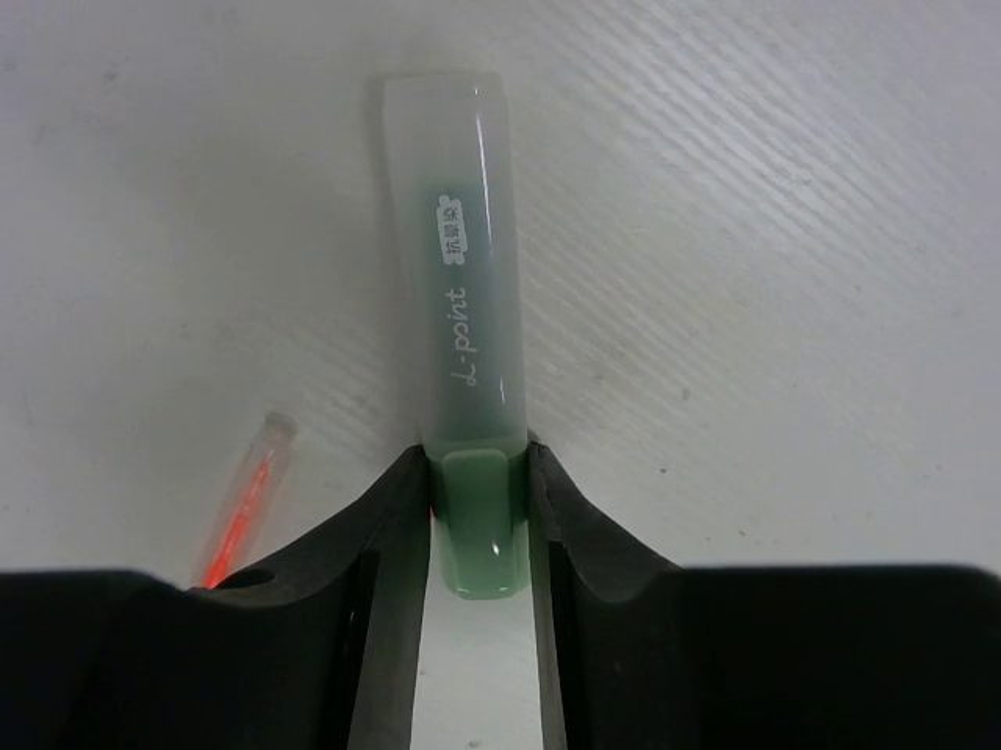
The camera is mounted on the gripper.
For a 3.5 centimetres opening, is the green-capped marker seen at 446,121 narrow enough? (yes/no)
Yes
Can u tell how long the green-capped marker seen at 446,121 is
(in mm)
113 millimetres or so.
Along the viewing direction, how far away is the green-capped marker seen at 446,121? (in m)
0.116 metres.
